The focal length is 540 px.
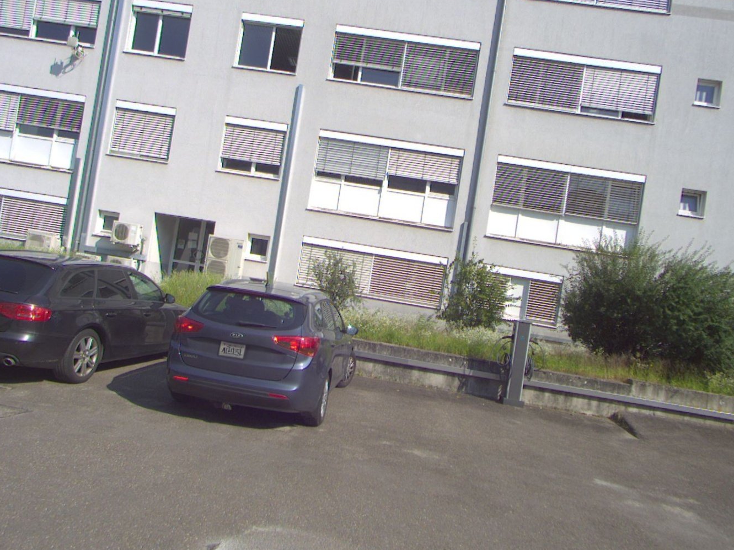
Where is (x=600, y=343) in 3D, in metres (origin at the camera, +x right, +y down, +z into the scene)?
(4.98, 1.41, 11.78)

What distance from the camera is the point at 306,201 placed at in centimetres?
1602

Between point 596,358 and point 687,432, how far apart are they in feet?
6.53

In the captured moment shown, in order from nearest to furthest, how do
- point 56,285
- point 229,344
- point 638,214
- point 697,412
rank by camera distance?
point 229,344, point 56,285, point 697,412, point 638,214

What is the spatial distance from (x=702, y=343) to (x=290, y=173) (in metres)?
11.1

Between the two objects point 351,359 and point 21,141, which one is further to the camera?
point 21,141

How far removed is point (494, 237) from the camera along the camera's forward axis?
15.8 meters

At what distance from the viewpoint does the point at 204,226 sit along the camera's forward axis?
17834 mm

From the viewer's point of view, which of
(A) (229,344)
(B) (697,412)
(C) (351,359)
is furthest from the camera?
(B) (697,412)

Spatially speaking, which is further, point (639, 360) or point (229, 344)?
point (639, 360)

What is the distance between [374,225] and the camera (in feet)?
52.2

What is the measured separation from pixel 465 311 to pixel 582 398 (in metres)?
4.08

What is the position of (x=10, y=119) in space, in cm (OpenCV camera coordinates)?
(-1099, -463, 1658)

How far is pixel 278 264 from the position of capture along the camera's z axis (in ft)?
52.4

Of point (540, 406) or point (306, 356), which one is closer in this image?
point (306, 356)

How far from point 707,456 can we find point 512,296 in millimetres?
8241

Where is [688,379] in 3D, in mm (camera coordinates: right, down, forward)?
(6139, 1927, 10549)

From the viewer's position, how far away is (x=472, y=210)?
15746 mm

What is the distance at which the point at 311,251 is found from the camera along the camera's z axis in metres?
16.1

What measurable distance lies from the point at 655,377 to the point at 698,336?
3.47ft

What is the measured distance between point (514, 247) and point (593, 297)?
4.38m

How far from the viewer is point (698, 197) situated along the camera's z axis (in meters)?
15.8

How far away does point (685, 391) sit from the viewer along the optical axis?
10077 mm
